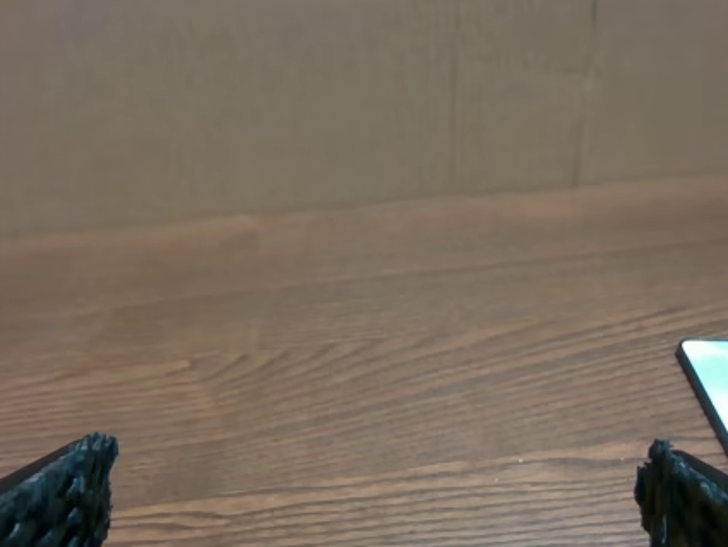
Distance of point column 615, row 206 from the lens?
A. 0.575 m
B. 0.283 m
A.
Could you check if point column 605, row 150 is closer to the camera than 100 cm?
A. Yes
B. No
A.
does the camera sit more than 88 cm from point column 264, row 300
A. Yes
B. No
B.
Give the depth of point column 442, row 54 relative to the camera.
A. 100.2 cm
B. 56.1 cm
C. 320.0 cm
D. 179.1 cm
B.
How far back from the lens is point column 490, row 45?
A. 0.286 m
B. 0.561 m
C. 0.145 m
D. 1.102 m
B.
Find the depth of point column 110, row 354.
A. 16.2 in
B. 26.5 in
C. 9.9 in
A.
